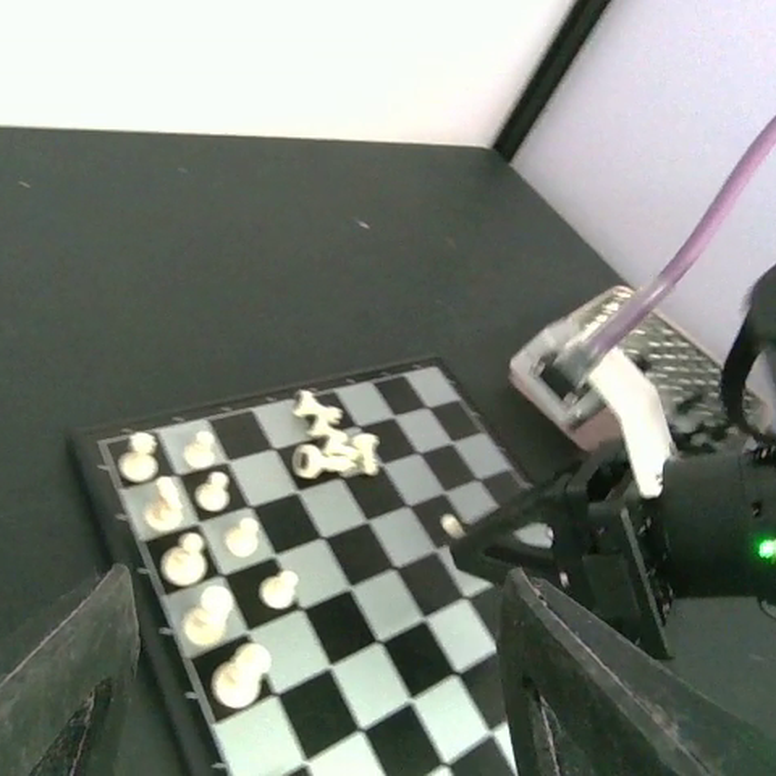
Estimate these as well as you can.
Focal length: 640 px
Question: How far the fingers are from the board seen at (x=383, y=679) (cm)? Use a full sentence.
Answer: Measured at the fingertips, my distance to the board seen at (x=383, y=679) is 24.9 cm.

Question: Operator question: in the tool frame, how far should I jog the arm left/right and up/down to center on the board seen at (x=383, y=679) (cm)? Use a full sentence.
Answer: The sideways and vertical offset from the gripper's axis to the board seen at (x=383, y=679) is 3.1 cm to the right and 19.5 cm down.

